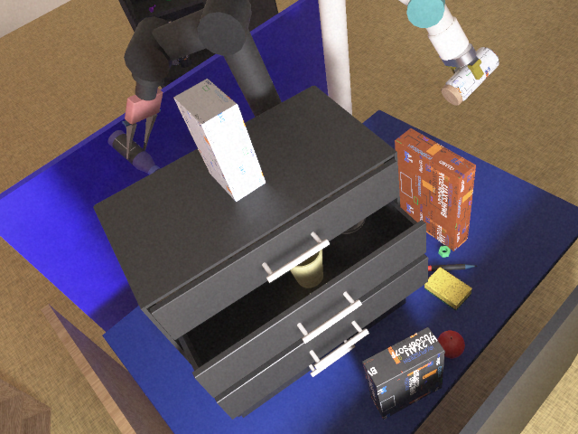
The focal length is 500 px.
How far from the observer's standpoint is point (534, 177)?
239.5cm

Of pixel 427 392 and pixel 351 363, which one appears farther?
pixel 351 363

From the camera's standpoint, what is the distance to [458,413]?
1.80 metres

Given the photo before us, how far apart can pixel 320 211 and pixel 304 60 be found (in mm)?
919

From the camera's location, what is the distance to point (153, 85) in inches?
42.01

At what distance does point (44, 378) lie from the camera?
89.68 inches

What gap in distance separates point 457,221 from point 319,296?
526 mm

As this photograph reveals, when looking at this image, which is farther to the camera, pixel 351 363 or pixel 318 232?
pixel 351 363

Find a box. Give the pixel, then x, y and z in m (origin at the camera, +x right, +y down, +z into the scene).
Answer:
[405,372], at (0.218, 0.292, 0.927)

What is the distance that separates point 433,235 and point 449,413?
856mm

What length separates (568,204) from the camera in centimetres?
130.0

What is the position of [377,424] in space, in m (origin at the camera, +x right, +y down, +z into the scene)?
(0.191, 0.445, 1.062)

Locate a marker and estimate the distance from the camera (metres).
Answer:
[451,267], 1.245 metres

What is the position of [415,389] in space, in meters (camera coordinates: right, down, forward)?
(0.261, 0.354, 1.015)

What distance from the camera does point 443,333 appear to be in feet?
3.63

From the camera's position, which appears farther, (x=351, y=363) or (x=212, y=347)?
(x=351, y=363)

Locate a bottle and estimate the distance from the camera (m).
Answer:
(135, 153), 1.237 m

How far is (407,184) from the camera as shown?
1.27m

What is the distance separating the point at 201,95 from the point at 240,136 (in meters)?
0.08

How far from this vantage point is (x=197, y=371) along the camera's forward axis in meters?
0.79
